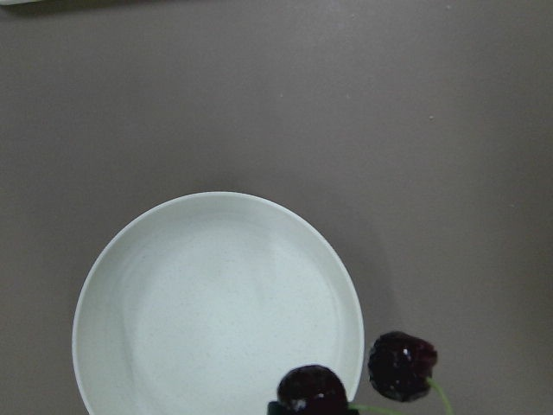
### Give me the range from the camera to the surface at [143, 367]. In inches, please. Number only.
11.5

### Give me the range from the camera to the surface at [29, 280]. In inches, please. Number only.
12.0

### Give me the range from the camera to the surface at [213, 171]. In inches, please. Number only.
12.3

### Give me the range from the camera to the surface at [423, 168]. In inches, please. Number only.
12.3

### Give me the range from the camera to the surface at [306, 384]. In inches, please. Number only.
6.5

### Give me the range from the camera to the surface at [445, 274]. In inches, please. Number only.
12.0

